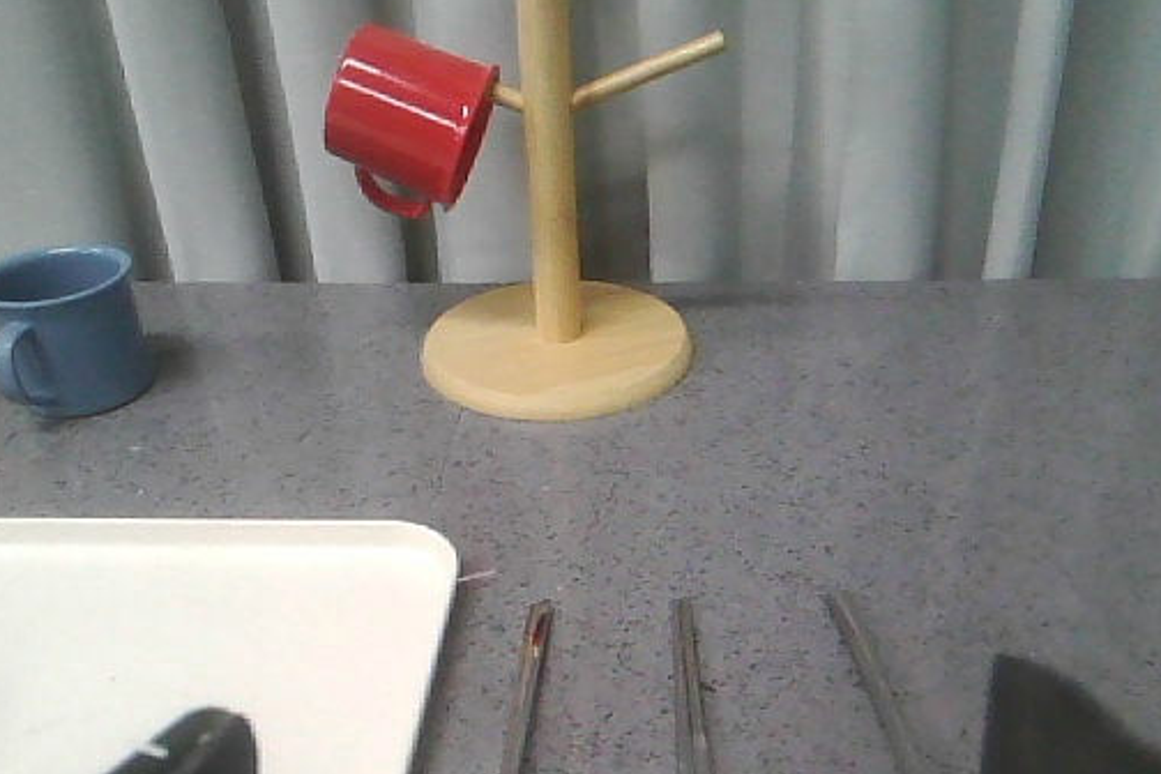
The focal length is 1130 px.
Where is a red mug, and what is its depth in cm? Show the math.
Location: (411, 104)
Opposite edges: (328, 99), (478, 151)
Size in pixels = √((478 - 328)² + (151 - 99)²) = 159 px
True size ≈ 7.5 cm
Distance = focal length × true size / size in pixels = 1130 × 7.5 / 159 = 53.3 cm
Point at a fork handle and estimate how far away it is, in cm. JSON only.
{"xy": [537, 623], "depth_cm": 44.6}
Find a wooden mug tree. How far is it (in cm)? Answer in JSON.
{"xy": [558, 346], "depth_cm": 61.9}
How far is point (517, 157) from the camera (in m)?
0.703
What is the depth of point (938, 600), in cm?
45.3
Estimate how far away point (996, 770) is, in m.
0.113
